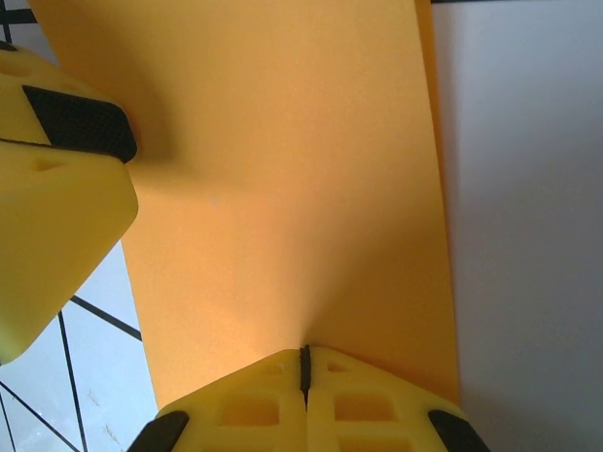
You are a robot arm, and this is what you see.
Which one is less deep in the scene, pixel (529, 266) or the paper at (278, 186)? Reply in plain English.

Pixel (529, 266) sits closer.

Which of these two is further from the camera: pixel (59, 419), pixel (30, 23)? Reply in plain English.

It's pixel (59, 419).

distance from camera to pixel (495, 254)? Reply in plain English.

Roughly 2.6 inches.

What's the distance to pixel (425, 90) from the camera position? Reply in plain English.

Around 2.5 inches.

What's the camera's distance to pixel (422, 444)? Reply in plain English.

About 2.2 inches.

